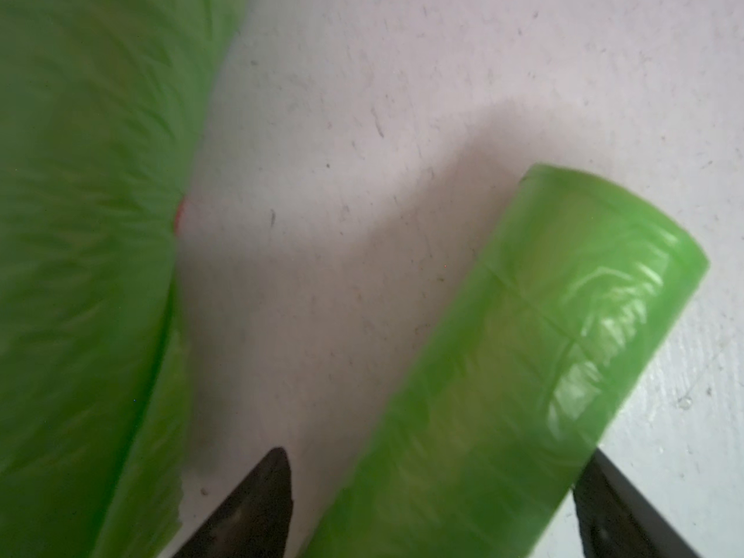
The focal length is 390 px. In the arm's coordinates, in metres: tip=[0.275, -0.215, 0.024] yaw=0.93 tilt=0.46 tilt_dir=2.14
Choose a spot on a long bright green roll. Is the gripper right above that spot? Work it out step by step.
Long bright green roll: pixel (577, 289)
Spot straight below the gripper: (430, 472)
Error right in the image ≈ 0.023 m
Error up in the image ≈ 0.045 m
Image right, in the arm's axes = (cos(yaw), sin(yaw)) = (cos(0.93), sin(0.93)) = (0.598, 0.802)
Image up, in the arm's axes = (-sin(yaw), cos(yaw)) = (-0.802, 0.598)
Move = error right × image right + error up × image up = 0.023 × (0.598, 0.802) + 0.045 × (-0.802, 0.598) = (-0.022, 0.045) m
New position = tip + move = (0.275, -0.215) + (-0.022, 0.045) = (0.253, -0.170) m
Length of the move = √((-0.022)² + 0.045²) = 0.050 m
Lined up (within 0.02 m)? 0.050 ≥ 0.02, so no
